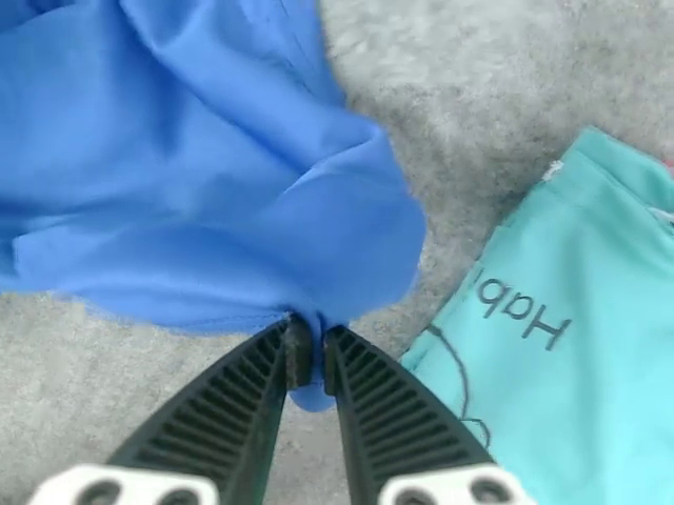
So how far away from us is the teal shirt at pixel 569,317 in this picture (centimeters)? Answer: 22.2 cm
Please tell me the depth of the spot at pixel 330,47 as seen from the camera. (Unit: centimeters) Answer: 22.0 cm
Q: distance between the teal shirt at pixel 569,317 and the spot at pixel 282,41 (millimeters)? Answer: 180 mm
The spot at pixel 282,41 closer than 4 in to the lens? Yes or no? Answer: No
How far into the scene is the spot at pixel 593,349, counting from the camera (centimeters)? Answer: 22.3 cm
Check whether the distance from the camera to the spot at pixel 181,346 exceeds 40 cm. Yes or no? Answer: No
